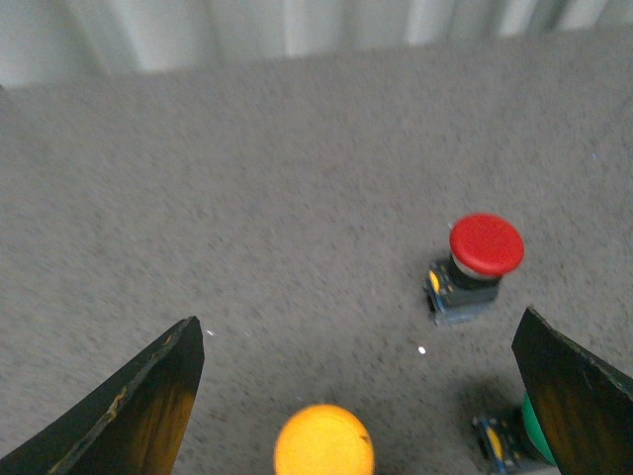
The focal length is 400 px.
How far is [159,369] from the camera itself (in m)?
0.08

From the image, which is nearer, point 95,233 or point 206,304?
point 206,304

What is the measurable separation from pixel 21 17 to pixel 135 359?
1.555ft

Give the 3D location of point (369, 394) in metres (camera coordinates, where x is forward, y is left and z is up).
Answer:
(0.234, -0.032, -0.090)

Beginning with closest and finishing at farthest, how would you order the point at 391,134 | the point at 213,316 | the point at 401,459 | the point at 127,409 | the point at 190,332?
the point at 127,409 → the point at 190,332 → the point at 401,459 → the point at 213,316 → the point at 391,134

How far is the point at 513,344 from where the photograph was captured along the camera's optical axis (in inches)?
4.04

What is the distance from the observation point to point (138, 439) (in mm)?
71

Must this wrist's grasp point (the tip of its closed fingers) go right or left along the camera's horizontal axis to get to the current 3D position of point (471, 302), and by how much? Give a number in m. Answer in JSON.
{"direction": "right", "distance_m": 0.081}

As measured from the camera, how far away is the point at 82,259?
297 millimetres

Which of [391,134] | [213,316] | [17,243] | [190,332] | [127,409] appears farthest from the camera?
[391,134]

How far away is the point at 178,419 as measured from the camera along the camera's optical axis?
87 millimetres

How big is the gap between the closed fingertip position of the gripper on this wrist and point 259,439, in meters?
0.16

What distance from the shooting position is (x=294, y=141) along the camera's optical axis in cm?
37.0

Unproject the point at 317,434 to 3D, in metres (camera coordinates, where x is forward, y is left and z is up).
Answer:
(0.153, -0.001, -0.075)

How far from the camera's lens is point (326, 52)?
46.0 cm

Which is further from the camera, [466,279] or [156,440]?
[466,279]

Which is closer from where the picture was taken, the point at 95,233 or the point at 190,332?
the point at 190,332

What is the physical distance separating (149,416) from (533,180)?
347mm

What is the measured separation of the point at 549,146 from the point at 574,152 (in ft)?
0.07

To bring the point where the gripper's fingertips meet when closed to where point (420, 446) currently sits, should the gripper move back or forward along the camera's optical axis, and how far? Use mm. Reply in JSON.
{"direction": "forward", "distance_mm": 115}

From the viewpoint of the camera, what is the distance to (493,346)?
0.815 ft

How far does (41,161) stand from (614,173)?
513 mm

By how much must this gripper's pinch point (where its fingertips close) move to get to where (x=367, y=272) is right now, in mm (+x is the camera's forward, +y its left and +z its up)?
(181, -26, -3)

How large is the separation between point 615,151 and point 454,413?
288mm

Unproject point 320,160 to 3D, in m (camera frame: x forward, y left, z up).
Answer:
(0.353, -0.004, 0.074)

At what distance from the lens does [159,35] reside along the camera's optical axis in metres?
0.41

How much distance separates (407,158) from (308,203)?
102mm
